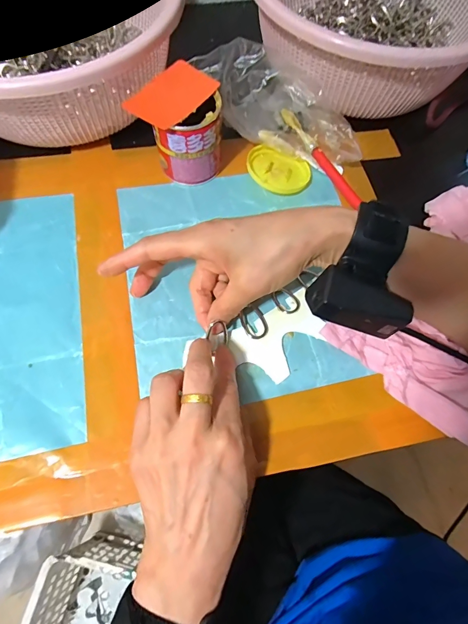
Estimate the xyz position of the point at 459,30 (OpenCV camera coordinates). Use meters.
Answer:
(0.273, -0.340, 0.422)

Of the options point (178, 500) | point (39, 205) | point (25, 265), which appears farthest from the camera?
point (39, 205)

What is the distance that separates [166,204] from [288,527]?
39.6cm

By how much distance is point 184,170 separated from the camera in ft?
1.133

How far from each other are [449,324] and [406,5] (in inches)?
17.71

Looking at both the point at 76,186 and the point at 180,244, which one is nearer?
the point at 180,244

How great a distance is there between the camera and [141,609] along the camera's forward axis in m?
0.199

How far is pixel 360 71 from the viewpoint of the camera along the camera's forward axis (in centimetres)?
33.3

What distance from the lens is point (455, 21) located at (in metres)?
0.425

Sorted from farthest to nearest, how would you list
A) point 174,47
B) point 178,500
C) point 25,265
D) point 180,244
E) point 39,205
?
point 174,47 > point 39,205 > point 25,265 > point 180,244 > point 178,500

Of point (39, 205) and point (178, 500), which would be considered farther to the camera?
point (39, 205)

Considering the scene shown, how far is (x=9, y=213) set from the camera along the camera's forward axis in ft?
1.134

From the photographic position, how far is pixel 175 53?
0.458 m

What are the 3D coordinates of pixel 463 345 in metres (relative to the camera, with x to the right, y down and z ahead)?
(0.179, 0.026, 0.272)

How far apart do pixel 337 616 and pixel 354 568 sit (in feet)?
0.156

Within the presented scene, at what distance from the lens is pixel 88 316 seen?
0.988 feet

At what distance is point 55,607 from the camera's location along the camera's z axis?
72.6 centimetres

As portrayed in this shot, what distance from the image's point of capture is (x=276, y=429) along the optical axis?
0.273m

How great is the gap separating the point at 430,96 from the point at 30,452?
0.508m

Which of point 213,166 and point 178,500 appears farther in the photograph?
point 213,166

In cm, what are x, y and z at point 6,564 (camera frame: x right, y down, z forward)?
(-43.5, 48.3, 66.6)

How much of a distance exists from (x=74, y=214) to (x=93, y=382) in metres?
0.172

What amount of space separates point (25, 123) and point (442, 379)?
45.5 cm
